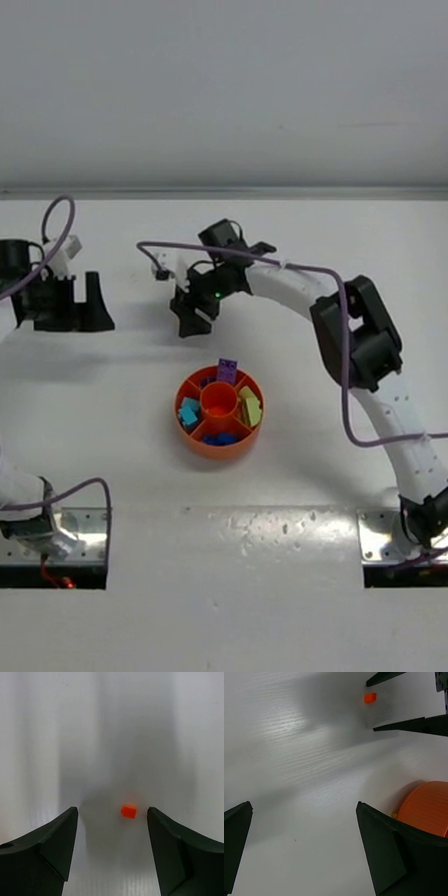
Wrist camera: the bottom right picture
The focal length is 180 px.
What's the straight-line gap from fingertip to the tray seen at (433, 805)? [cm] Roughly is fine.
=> 21
